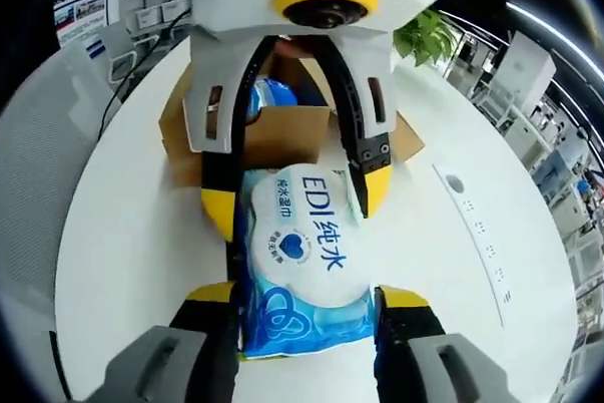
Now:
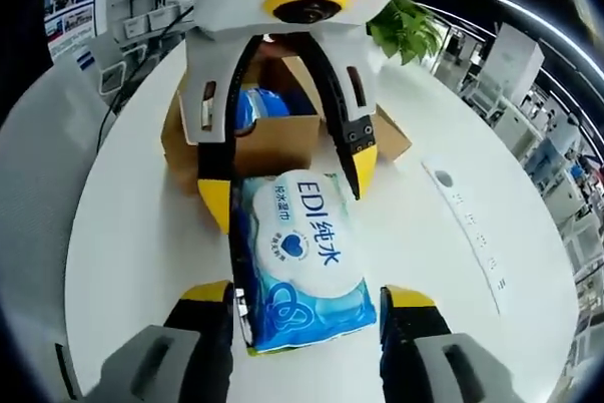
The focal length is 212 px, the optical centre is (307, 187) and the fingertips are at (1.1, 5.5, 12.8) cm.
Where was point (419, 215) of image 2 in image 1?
[429, 219]
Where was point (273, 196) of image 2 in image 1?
[275, 191]
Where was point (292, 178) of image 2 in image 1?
[297, 172]
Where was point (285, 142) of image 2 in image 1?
[292, 133]
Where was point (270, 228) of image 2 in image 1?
[269, 225]
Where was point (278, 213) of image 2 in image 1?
[279, 209]
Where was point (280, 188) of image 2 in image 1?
[283, 182]
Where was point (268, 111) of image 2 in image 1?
[276, 100]
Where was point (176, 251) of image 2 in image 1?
[174, 247]
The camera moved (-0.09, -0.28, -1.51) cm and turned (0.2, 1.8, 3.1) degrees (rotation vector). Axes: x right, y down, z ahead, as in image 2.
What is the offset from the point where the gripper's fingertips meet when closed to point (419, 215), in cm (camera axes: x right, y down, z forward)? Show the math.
Match in image 1: (429, 219)
Lens distortion: too large to triangulate
Estimated depth ≈ 25.7 cm
Right of the camera ≈ 15.1 cm
Down from the camera ≈ 3.7 cm
Offset = (right, down, depth) - fingertips = (15.1, 3.7, 25.7) - (1.1, 5.5, 12.8) = (14.0, -1.8, 12.9) cm
Between the fingers? no
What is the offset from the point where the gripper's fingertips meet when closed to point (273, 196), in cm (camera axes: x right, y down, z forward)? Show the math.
Match in image 1: (275, 191)
Lens distortion: small
With the camera's turn undone = (275, 191) rotated by (-0.2, -1.8, -3.1) degrees = (268, 194)
Disparity in x = 268 - 273 = -5 px, too small to triangulate
Estimated depth ≈ 15.9 cm
Right of the camera = (x - centre x) × depth / focal length = (273 - 307) × 15.9 / 212 = -2.6 cm
Down from the camera = (y - centre y) × depth / focal length = (196 - 187) × 15.9 / 212 = 0.7 cm
Offset = (right, down, depth) - fingertips = (-2.6, 0.7, 15.9) - (1.1, 5.5, 12.8) = (-3.7, -4.8, 3.1) cm
Between the fingers? no
